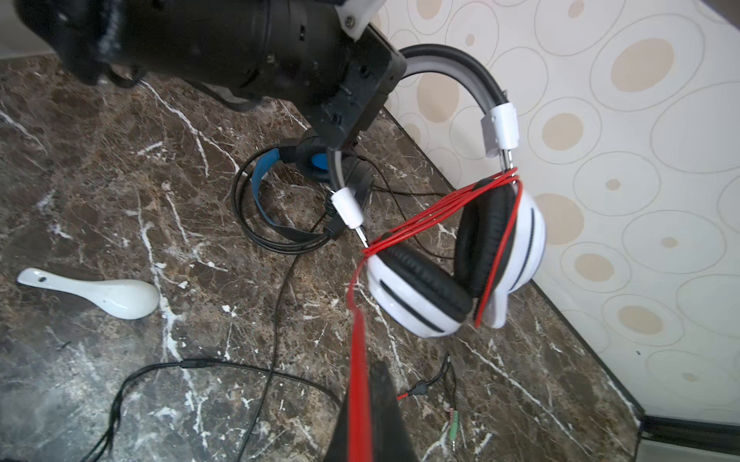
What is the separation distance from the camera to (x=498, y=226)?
0.645 feet

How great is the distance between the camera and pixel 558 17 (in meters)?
0.378

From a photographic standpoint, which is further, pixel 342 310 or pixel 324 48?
pixel 342 310

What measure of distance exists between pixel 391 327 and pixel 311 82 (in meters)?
0.354

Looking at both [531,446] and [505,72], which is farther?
[505,72]

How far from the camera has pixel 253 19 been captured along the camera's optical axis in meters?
0.107

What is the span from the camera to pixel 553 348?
0.496 m

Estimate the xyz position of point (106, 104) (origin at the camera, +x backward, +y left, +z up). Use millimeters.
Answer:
(-416, 421, 185)

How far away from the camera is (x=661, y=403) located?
501 mm

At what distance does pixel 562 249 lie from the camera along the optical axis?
51.5cm

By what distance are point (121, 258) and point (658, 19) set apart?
0.727 m

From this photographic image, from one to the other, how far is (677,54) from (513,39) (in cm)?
19.9

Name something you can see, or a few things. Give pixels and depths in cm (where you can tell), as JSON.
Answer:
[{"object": "red cable", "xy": [434, 216]}, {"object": "black headphones", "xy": [258, 180], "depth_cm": 41.4}, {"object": "white-and-black headphones", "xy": [420, 297], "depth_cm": 20.0}]

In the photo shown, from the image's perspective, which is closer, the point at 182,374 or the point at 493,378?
the point at 182,374

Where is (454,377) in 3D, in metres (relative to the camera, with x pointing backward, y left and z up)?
(-0.410, -0.135, -0.221)

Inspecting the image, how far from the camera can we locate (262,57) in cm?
11.6

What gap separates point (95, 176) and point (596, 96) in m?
0.735

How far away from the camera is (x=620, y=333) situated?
1.652 feet
